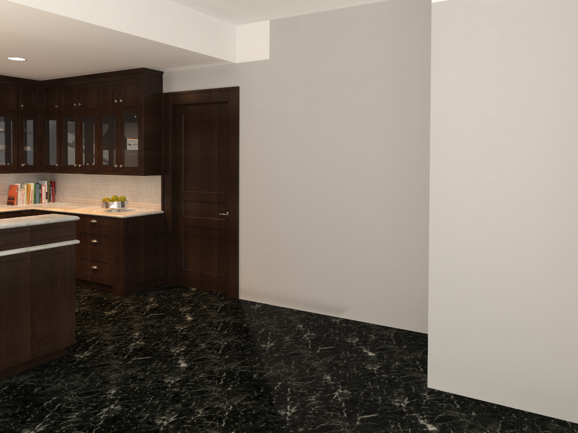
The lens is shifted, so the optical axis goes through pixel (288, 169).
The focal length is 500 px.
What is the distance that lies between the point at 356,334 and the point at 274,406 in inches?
57.7

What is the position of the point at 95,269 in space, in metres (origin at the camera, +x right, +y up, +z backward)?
(-2.25, -1.16, -5.81)

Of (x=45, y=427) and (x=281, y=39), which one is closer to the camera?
(x=45, y=427)

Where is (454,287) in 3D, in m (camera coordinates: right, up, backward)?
(1.09, -0.78, -3.28)

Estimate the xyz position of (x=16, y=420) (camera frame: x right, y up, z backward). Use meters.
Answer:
(-1.60, -1.48, -2.93)

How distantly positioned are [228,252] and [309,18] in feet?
8.69

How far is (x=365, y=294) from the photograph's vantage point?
15.5ft

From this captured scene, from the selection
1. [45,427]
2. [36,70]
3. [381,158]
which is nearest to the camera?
[45,427]

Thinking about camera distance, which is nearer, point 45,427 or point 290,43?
point 45,427

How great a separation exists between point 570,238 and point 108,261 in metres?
4.66

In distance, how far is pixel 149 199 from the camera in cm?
617

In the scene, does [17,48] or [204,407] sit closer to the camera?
[204,407]

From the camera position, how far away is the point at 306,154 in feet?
16.5

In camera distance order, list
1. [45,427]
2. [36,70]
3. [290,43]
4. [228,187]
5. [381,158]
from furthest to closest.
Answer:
1. [36,70]
2. [228,187]
3. [290,43]
4. [381,158]
5. [45,427]

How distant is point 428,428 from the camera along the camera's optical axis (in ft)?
9.40

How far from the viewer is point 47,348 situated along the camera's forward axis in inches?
145

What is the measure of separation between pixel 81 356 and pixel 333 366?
1.95m

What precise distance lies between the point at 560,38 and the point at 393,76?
173 cm

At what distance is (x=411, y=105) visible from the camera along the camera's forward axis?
4452 millimetres

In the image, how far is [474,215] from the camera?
10.5ft

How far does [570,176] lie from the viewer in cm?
292

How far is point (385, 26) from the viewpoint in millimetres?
4567

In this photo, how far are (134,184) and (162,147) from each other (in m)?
0.70
